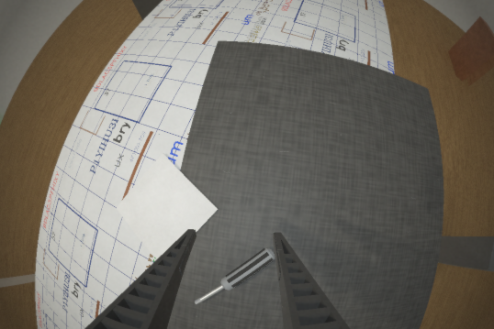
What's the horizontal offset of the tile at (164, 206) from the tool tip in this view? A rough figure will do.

It comes to 10 centimeters left.

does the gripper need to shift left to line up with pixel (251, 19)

No.

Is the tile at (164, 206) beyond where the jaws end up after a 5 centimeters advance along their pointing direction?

Yes.

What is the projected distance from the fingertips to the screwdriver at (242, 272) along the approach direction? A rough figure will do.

4 centimeters more.

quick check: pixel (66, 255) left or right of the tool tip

Pretty sure it's left.

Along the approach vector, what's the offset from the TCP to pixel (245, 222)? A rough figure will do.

Looks like 9 centimeters.

